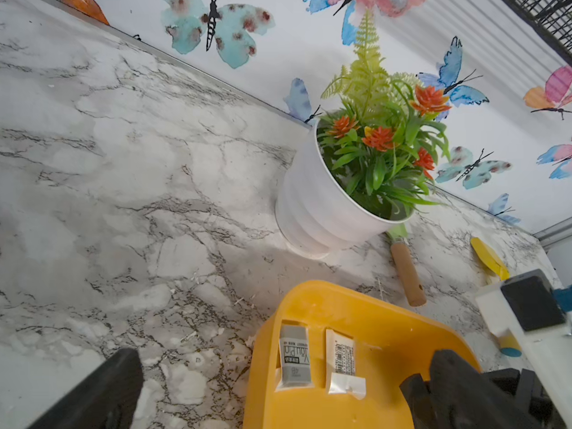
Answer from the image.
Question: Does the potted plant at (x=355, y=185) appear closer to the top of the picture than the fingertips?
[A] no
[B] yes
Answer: B

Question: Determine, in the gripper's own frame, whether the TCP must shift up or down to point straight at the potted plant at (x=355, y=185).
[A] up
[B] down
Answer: B

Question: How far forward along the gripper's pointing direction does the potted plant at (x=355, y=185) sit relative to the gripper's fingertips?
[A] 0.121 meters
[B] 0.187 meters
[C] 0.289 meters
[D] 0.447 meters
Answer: B

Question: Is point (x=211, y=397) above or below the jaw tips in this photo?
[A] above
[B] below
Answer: B

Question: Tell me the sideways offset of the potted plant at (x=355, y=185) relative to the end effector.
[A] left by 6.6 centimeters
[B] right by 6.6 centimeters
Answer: B

